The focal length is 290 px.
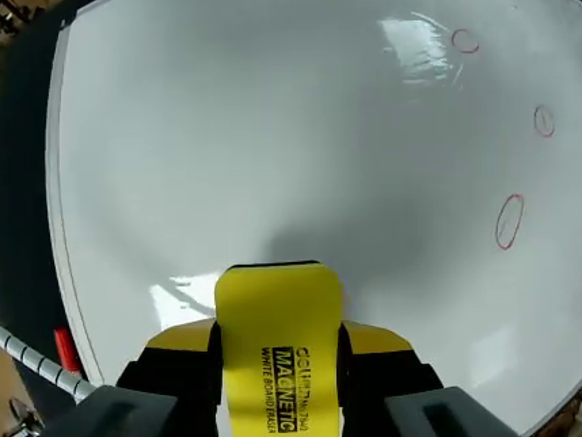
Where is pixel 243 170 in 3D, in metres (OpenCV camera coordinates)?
(-0.030, -0.030, 0.176)

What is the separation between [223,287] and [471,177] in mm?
185

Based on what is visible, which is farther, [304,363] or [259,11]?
[259,11]

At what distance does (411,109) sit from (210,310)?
0.634ft

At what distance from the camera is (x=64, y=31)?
7.04 inches

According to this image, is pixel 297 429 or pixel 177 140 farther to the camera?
pixel 177 140

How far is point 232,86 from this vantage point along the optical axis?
0.18 m

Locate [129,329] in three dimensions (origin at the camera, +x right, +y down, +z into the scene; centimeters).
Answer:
(-11.2, 8.0, 16.8)

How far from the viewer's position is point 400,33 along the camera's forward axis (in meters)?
0.18

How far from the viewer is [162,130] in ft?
0.58

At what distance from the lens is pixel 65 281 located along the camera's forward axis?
168 mm

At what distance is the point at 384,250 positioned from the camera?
17.5cm

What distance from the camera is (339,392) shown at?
0.295 feet

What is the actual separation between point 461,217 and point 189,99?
0.687 ft

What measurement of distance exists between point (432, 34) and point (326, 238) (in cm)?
19.5

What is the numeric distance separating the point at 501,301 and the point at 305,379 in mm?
180

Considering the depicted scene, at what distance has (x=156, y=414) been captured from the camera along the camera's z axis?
0.154 feet

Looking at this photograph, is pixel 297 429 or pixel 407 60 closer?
pixel 297 429

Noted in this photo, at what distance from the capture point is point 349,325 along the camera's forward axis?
10.0 cm

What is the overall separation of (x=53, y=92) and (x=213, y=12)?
0.542 feet

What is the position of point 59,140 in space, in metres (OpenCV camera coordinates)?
(-0.193, -0.062, 0.173)
